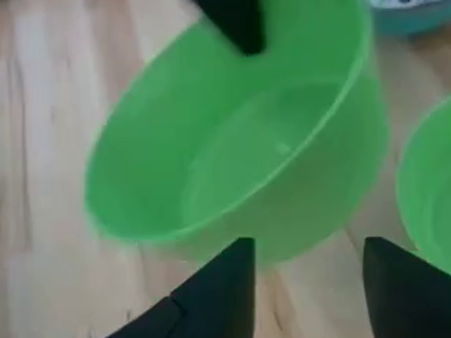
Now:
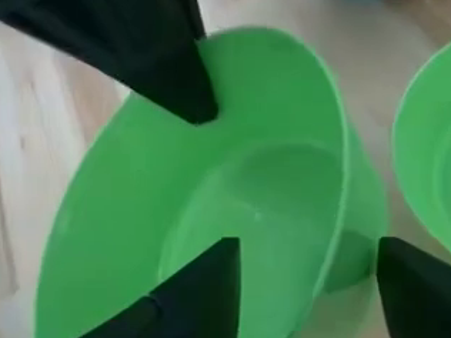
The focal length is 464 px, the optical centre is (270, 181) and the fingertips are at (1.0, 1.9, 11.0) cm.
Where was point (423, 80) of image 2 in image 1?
[433, 118]
